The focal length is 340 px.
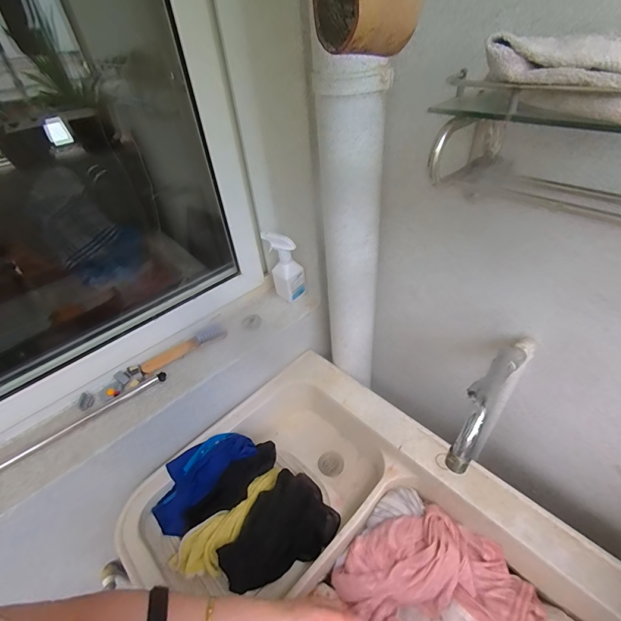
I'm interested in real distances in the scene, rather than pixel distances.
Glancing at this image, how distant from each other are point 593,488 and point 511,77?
29.09 inches

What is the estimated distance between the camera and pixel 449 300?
70.6 cm

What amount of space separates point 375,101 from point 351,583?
0.845 metres

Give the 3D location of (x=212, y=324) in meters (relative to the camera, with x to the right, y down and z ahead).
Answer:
(-0.248, 0.035, 0.863)

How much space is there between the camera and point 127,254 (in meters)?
1.640

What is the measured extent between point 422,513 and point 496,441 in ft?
0.760

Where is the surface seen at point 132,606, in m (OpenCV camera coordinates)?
(-0.195, 0.325, 0.376)

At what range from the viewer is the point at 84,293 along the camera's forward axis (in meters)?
1.673

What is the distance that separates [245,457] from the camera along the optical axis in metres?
0.741

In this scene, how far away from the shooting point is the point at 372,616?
611mm

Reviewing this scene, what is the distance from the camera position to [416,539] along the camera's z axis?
2.240 ft

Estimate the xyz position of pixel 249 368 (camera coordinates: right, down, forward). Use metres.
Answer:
(-0.150, 0.143, 0.842)

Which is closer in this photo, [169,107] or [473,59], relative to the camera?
[473,59]

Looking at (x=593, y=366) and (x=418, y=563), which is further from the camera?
(x=418, y=563)

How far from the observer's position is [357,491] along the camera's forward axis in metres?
0.794

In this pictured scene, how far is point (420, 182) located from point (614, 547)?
822 millimetres

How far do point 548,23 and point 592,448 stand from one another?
66.1 cm

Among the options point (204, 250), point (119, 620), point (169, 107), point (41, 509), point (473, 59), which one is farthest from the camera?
point (204, 250)

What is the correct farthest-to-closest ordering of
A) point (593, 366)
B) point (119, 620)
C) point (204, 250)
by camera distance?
point (204, 250) > point (593, 366) > point (119, 620)

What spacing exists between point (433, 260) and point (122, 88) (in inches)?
54.00

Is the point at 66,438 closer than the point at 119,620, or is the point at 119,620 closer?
the point at 119,620

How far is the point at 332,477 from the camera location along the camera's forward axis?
82.7cm

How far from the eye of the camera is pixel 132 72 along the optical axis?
3.268 feet
